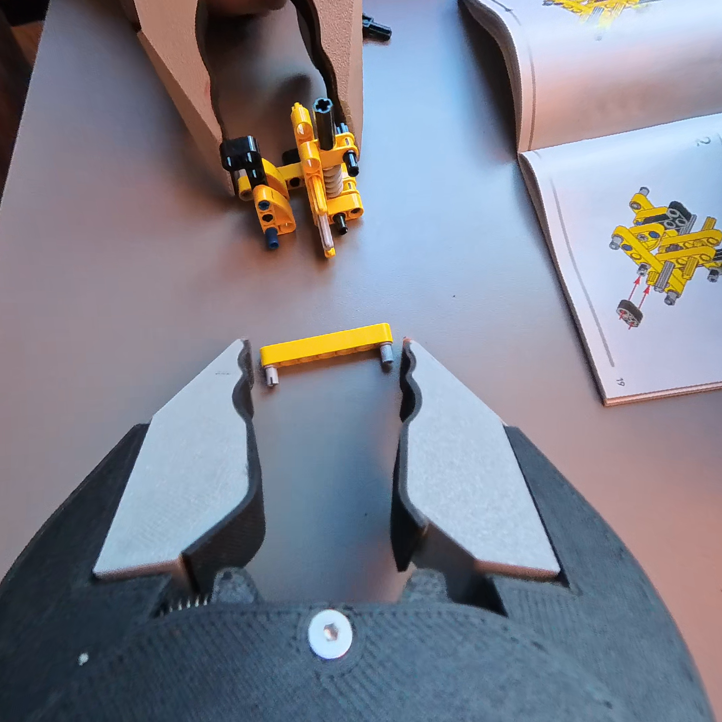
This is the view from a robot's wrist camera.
Could you estimate how far the surface at 277,585 is from the camera, in cm? Answer: 13.1 cm
Please tell me the depth of the surface at 359,498 as seen from the camera. Answer in cm. Answer: 14.1 cm
how much behind the surface at 155,393 is the surface at 108,119
Answer in cm. Answer: 4.9 cm
